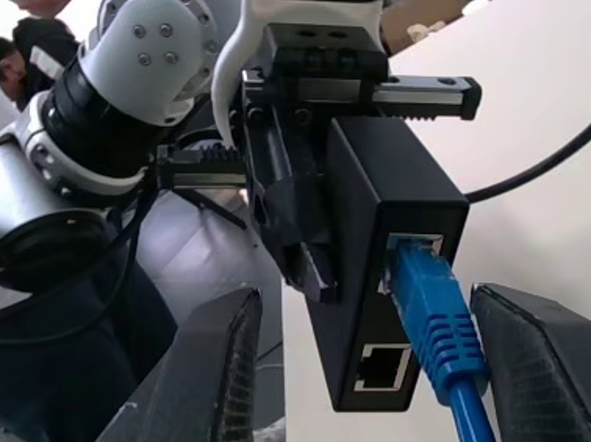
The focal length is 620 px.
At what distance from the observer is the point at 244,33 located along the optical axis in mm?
185

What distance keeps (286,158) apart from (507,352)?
84mm

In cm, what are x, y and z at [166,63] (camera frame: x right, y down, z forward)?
(-5.3, -6.5, 25.6)

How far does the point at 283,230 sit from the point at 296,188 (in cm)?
1.0

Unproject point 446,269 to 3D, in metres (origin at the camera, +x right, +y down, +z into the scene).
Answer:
(0.028, 0.009, 0.114)

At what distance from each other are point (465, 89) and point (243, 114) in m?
0.067

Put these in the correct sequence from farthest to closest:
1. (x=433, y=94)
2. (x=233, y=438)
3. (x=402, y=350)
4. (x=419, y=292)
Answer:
1. (x=433, y=94)
2. (x=402, y=350)
3. (x=419, y=292)
4. (x=233, y=438)

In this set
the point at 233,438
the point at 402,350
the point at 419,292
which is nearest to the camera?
the point at 233,438

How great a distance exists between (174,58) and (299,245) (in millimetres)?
145

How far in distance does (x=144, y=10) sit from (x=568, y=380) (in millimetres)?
225

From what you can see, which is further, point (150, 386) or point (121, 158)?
point (121, 158)

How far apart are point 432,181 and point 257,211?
54mm

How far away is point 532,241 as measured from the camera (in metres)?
0.316

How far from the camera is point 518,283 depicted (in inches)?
11.74

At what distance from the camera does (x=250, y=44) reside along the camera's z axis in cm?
18.8

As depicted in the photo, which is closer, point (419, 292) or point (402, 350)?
point (419, 292)

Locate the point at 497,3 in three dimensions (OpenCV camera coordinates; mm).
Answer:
(202, -217, 620)

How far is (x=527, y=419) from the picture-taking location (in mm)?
75

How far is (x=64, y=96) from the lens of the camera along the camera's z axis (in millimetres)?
279

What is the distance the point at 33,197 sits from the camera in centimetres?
30.4

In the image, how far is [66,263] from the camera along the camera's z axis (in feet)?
1.036

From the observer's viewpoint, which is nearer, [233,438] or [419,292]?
[233,438]

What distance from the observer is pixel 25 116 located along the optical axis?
0.304 m
